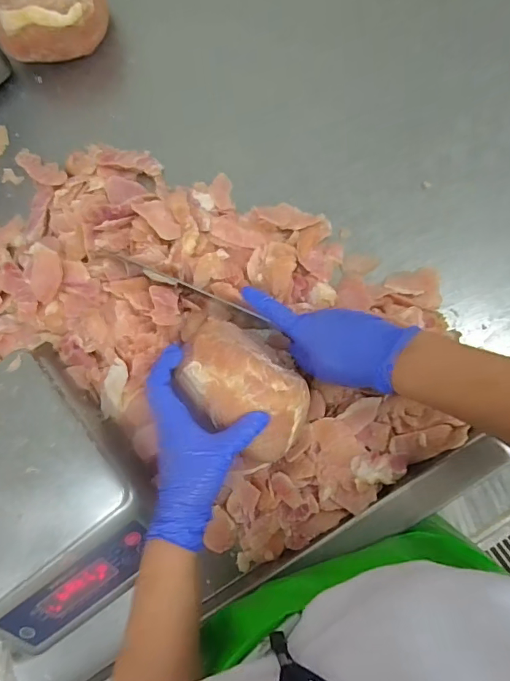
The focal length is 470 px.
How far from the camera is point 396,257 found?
0.571m

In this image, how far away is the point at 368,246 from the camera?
572 millimetres

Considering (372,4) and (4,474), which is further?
(372,4)

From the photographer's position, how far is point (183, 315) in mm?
534

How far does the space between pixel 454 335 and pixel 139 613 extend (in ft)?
1.378

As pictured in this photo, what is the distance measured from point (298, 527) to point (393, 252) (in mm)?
327

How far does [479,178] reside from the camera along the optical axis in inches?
22.89

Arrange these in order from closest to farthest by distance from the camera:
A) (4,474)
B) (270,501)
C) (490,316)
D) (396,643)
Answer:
(396,643) < (4,474) < (270,501) < (490,316)

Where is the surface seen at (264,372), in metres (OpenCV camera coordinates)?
(0.007, 0.031, 0.434)

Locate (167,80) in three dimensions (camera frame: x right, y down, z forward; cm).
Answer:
(-12.4, -35.3, 66.9)

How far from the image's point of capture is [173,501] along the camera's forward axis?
1.267 feet

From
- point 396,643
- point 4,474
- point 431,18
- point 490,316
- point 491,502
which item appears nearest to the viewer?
point 396,643

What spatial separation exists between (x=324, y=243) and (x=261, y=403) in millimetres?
229

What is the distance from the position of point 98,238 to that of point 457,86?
0.455 m

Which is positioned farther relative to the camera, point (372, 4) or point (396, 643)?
point (372, 4)

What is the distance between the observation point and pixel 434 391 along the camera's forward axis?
394 millimetres

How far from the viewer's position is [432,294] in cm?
53.8

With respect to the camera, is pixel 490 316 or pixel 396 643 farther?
pixel 490 316

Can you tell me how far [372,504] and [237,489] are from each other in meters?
0.137

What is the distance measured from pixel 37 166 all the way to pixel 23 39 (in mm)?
139

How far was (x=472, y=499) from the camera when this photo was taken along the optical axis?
4.383 feet

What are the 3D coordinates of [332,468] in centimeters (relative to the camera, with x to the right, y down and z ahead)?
(7.7, 13.3, 48.5)

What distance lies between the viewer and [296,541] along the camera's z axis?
1.570 ft
